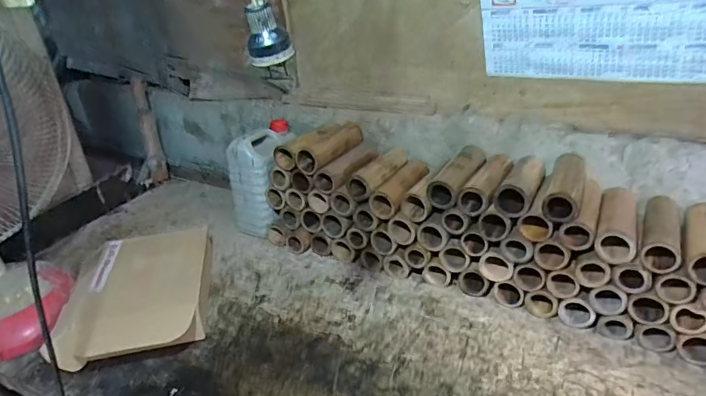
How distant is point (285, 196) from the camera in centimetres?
104.0

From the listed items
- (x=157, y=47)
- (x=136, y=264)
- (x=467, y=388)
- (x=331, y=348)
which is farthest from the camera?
(x=157, y=47)

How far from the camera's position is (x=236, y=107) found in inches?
49.64

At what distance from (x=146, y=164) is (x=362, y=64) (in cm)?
69.6

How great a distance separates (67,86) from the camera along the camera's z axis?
61.44 inches

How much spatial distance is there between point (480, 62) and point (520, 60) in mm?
80

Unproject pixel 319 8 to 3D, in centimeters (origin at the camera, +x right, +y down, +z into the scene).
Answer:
(-7.4, -41.4, 104.9)

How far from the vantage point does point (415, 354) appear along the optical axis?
2.555ft

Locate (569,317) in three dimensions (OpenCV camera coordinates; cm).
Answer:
(37.3, 20.7, 82.9)

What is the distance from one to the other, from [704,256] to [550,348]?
25.9 cm

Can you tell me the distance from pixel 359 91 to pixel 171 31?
0.540 meters

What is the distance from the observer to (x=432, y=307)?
0.877 meters

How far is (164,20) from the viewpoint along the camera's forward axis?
1.245m

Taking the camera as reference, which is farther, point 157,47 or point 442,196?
point 157,47

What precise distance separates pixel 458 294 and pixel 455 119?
360 millimetres

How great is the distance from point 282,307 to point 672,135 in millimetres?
757

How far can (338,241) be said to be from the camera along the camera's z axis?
39.74 inches

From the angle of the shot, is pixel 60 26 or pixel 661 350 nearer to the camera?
pixel 661 350

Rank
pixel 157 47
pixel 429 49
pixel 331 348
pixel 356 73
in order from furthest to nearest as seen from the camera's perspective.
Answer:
pixel 157 47
pixel 356 73
pixel 429 49
pixel 331 348

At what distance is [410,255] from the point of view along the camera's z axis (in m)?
0.927

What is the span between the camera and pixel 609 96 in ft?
2.806

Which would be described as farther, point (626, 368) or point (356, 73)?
point (356, 73)

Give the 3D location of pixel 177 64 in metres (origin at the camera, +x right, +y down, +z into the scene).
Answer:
(-0.478, -0.364, 1.312)
